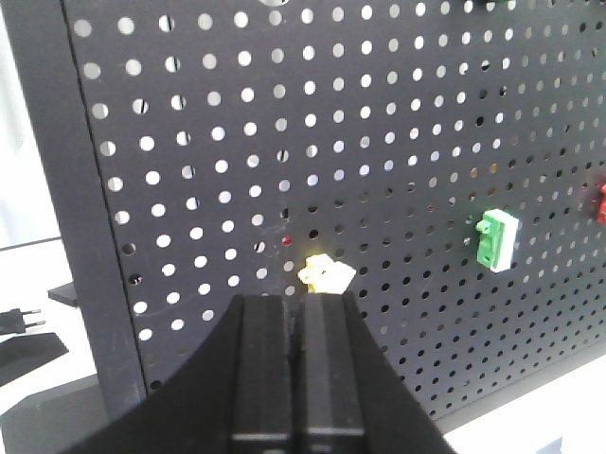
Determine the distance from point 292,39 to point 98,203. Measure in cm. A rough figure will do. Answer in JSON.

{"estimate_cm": 12}

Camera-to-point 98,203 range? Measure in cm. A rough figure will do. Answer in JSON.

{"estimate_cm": 21}

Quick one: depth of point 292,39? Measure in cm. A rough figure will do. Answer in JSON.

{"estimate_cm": 22}

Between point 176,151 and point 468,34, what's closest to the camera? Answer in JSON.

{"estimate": "point 176,151"}

